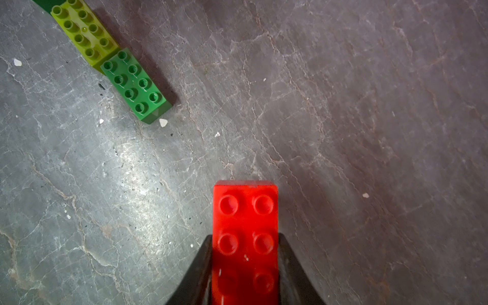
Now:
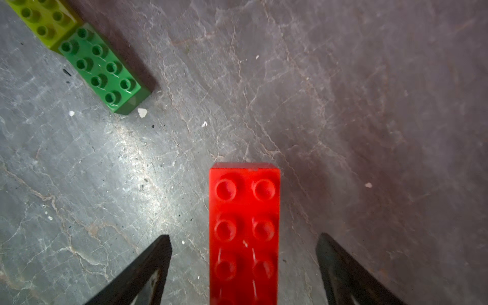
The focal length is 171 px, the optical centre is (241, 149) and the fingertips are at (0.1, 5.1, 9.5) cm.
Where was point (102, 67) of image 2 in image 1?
[135, 82]
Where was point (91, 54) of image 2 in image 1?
[127, 72]
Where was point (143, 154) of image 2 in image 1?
[160, 159]
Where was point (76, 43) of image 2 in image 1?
[115, 63]
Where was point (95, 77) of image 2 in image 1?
[128, 90]
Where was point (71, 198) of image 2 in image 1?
[90, 198]
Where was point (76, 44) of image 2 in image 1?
[115, 63]
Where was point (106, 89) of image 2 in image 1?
[136, 101]
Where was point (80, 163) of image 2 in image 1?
[103, 165]
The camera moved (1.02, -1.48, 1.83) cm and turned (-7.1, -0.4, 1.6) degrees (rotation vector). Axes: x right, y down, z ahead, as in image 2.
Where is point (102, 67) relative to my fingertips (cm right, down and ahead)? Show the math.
In image 1: (135, 82)
Lens distortion: small
Corrected for the turn = (135, 82) rotated by (7.1, 0.4, -1.6) degrees = (128, 60)
Shift in x = 128 - 102 = 26 px
Pixels from centre = 128 - 241 = -113 px
Depth = (focal length * move right - pixels from centre * move ahead) / shift = (171 * 1.02 - (-113) * 1.83) / 26 = (174.42 - (-206.79)) / 26 = 381.21 / 26 = 14.7 cm
Right of the camera: about -12.0 cm
Down from the camera: about -6.6 cm
Offset = (right, down, depth) - fingertips = (-12.0, -6.6, 14.7) - (0.1, 5.1, 9.5) = (-12.1, -11.7, 5.2) cm
If I closed now, would that point be between the fingertips? no
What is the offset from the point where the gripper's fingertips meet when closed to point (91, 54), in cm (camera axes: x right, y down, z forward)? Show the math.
In image 1: (127, 72)
Lens distortion: small
Corrected for the turn = (127, 72) rotated by (7.1, 0.4, -1.6) degrees = (119, 49)
Shift in x = 119 - 91 = 28 px
Pixels from centre = 119 - 241 = -122 px
Depth = (focal length * move right - pixels from centre * move ahead) / shift = (171 * 1.02 - (-122) * 1.83) / 28 = (174.42 - (-223.26)) / 28 = 397.68 / 28 = 14.2 cm
Right of the camera: about -12.5 cm
Down from the camera: about -7.3 cm
Offset = (right, down, depth) - fingertips = (-12.5, -7.3, 14.2) - (0.1, 5.1, 9.5) = (-12.6, -12.4, 4.7) cm
If I closed now, would that point be between the fingertips? no
